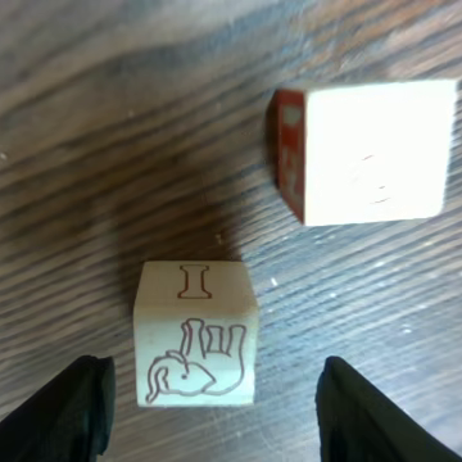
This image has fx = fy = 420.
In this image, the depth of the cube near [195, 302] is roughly 10.5 cm.
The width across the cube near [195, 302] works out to 3.0 cm.
